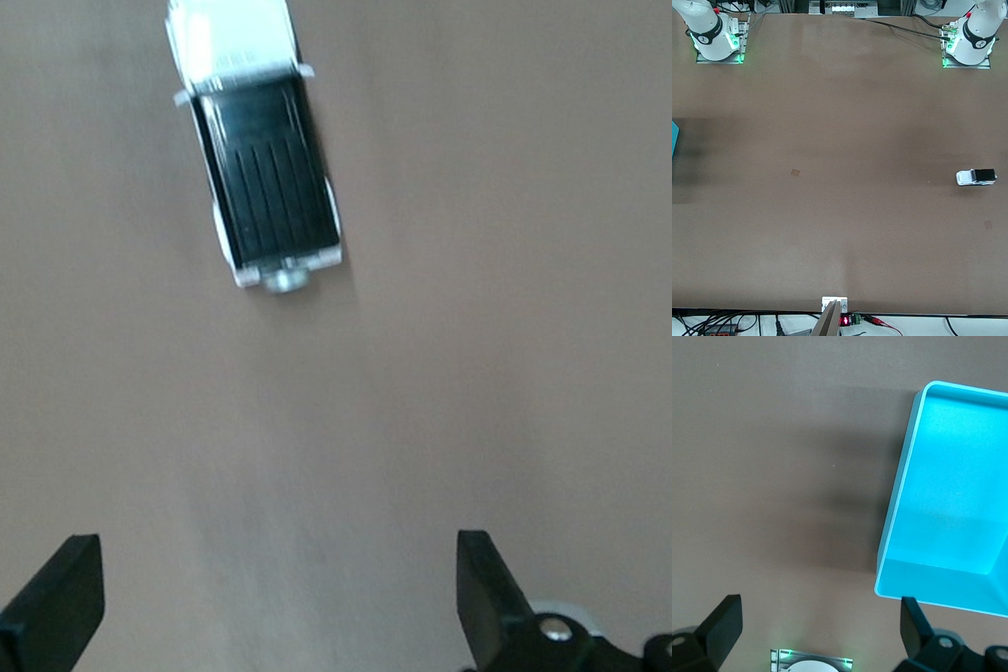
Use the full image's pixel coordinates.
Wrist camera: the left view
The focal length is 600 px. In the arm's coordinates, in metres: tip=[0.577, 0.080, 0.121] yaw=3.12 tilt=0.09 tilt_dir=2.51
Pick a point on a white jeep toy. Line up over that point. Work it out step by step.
White jeep toy: at (253, 202)
Spot straight below the gripper: (281, 408)
Gap right in the image ≈ -0.009 m
Gap up in the image ≈ 0.098 m
Image right, in the arm's axes = (cos(yaw), sin(yaw)) = (cos(3.12), sin(3.12)) = (-1.000, 0.022)
Image up, in the arm's axes = (-sin(yaw), cos(yaw)) = (-0.022, -1.000)
Move = gap right × image right + gap up × image up = -0.009 × (-1.000, 0.022) + 0.098 × (-0.022, -1.000) = (0.007, -0.098) m
Target = tip + move = (0.577, 0.080) + (0.007, -0.098) = (0.584, -0.018) m
Length of the move = √(0.007² + (-0.098)²) = 0.098 m
Lined up already (within 0.02 m)? 0.098 ≥ 0.02, so no
